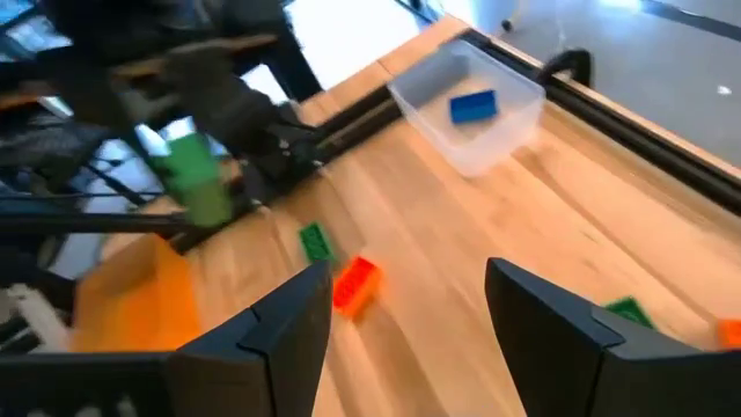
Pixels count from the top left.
1. Starting at the middle of the photo, does the path to the green block seen at 629,307 head away from or towards the left border?
Away from.
2. After trading the spots of the red-orange block seen at 356,284 and the green block seen at 629,307, which way would the red-orange block seen at 356,284 have moved in the picture, right or left?
Right.
